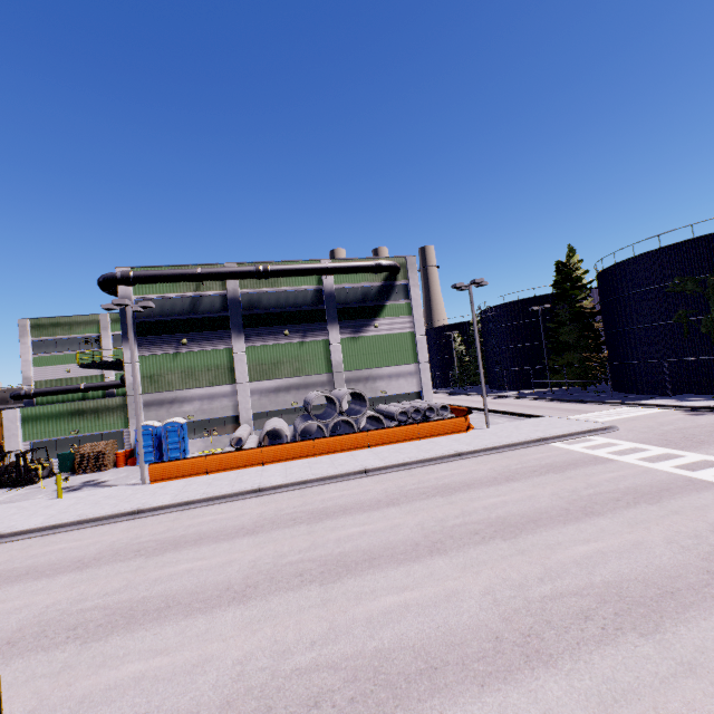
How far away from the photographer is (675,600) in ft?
22.1

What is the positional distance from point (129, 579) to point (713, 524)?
15588mm

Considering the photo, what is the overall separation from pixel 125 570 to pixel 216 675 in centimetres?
604

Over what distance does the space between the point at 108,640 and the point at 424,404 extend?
73.6 ft

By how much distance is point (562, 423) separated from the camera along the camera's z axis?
22.8 meters

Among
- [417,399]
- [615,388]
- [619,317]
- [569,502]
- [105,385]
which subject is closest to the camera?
[569,502]

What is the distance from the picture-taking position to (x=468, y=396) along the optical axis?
49250 millimetres

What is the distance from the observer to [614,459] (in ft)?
50.5

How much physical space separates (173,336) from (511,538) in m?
27.4

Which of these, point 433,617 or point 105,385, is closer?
point 433,617

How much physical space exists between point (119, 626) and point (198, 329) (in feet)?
78.3

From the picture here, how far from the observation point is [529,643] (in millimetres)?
6129

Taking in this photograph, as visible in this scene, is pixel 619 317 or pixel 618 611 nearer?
pixel 618 611

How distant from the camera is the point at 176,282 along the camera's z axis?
27797 mm

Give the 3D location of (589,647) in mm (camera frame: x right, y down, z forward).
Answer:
(3843, 4802, 5898)

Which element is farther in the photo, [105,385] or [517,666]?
[105,385]

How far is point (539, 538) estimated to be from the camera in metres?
9.55

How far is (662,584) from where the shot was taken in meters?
7.23

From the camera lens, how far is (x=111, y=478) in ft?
74.2

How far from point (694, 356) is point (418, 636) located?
33.6 meters

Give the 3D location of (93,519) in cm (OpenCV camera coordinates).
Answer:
(-1089, 670, 1473)

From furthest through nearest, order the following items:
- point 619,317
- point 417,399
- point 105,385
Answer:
point 105,385 > point 619,317 > point 417,399

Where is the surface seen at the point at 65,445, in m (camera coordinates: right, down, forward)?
(-21.66, 6.58, 26.50)
